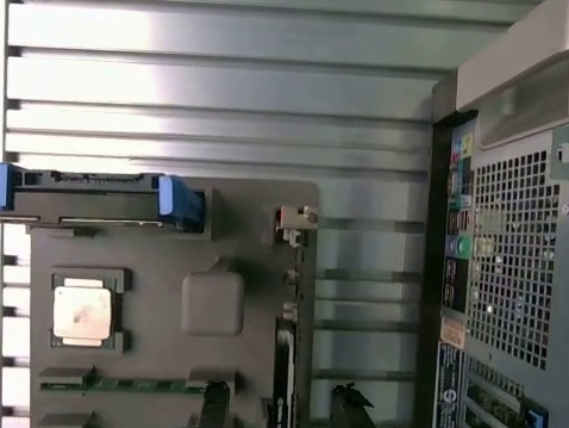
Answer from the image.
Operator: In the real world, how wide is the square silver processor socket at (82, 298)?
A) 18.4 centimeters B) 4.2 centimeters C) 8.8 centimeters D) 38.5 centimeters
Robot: B
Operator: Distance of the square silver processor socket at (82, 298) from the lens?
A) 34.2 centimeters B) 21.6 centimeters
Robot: A
